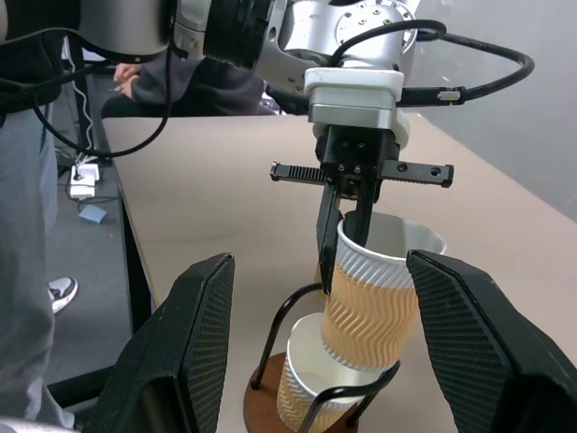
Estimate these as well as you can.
**Question:** Estimate the distance between the camera and the point at (204,337).
[A] 69.4 cm
[B] 7.1 cm
[C] 32.5 cm
[D] 15.2 cm
**Answer:** B

**Question:** What's the depth of the point at (21,113) in this frame?
[A] 82.9 cm
[B] 46.3 cm
**Answer:** B

**Question:** What's the distance to the point at (393,7) from the camera position?
[A] 8.6 cm
[B] 25.6 cm
[C] 14.8 cm
**Answer:** B

**Question:** Pick the nearer of the point at (332,46) and the point at (261,417).
[A] the point at (332,46)
[B] the point at (261,417)
**Answer:** A

**Question:** Which of the point at (455,315) and the point at (20,150) is at the greater distance from the camera?
[A] the point at (455,315)
[B] the point at (20,150)
**Answer:** B

